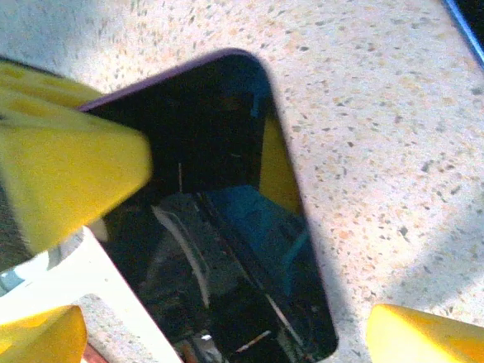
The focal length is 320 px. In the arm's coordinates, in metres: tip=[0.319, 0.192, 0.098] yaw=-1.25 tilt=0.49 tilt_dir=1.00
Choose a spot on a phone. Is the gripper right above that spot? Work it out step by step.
Phone: at (211, 245)
Going straight down, the gripper lands at: (276, 251)
Offset right in the image ~ -0.012 m
Offset up in the image ~ 0.017 m
Image right, in the arm's axes = (cos(yaw), sin(yaw)) = (cos(-1.25), sin(-1.25)) = (0.315, -0.949)
Image up, in the arm's axes = (-sin(yaw), cos(yaw)) = (0.949, 0.315)
Move = offset right * image right + offset up * image up = -0.012 * (0.315, -0.949) + 0.017 * (0.949, 0.315) = (0.012, 0.017) m
Target = tip + move = (0.319, 0.192) + (0.012, 0.017) = (0.331, 0.209) m
Length of the move = sqrt(0.012**2 + 0.017**2) = 0.021 m
Lined up (within 0.02 m)? 0.021 >= 0.02, so no
